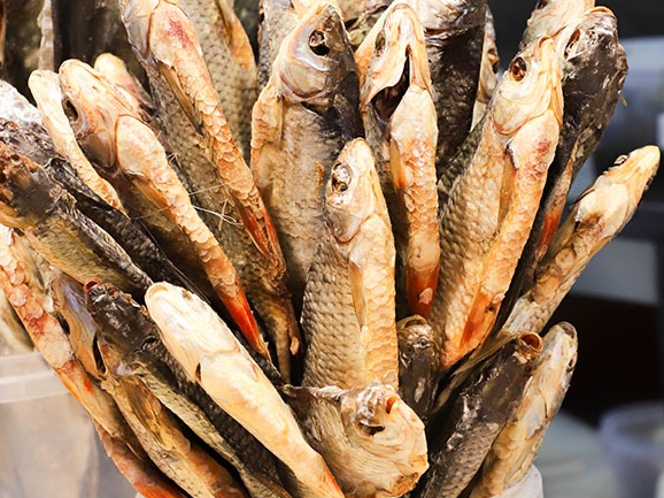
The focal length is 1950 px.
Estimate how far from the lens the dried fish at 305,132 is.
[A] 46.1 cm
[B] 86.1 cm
[B]
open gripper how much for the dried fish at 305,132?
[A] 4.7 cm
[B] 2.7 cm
[A]
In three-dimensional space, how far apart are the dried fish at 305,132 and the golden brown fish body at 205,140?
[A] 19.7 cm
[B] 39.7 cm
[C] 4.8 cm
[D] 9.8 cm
[C]
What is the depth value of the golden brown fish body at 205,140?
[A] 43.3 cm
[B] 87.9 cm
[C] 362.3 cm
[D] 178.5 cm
[B]
